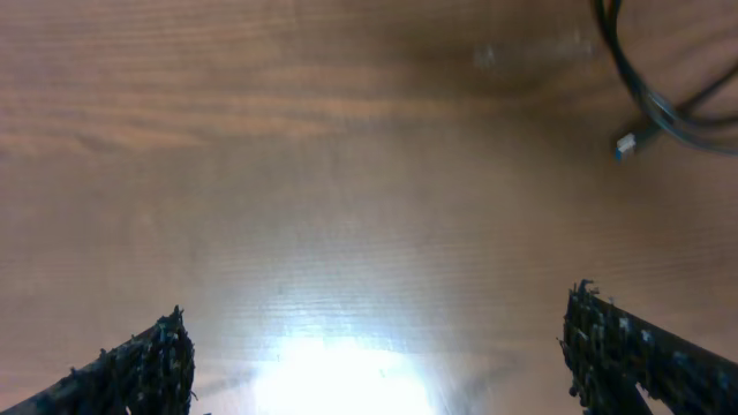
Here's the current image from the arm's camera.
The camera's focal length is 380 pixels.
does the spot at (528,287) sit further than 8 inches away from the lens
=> yes
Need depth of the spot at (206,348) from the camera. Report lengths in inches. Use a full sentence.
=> Along the camera's viewing axis, the spot at (206,348) is 11.2 inches out.
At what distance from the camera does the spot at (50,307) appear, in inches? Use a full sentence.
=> Looking through the camera, the spot at (50,307) is about 11.5 inches away.
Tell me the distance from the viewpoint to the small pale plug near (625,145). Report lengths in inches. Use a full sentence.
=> The distance from the camera to the small pale plug near (625,145) comes out to 10.2 inches.
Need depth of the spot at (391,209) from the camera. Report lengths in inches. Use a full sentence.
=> The estimated depth of the spot at (391,209) from the camera is 10.8 inches.
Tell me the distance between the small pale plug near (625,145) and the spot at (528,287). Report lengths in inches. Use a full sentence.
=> The 3D distance between the small pale plug near (625,145) and the spot at (528,287) comes to 4.7 inches.
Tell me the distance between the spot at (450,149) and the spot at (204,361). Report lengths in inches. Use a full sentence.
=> The spot at (450,149) and the spot at (204,361) sit about 9.7 inches from each other.
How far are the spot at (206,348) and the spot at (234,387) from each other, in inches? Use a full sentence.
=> Measured in 3D, the distance from the spot at (206,348) to the spot at (234,387) is 1.4 inches.
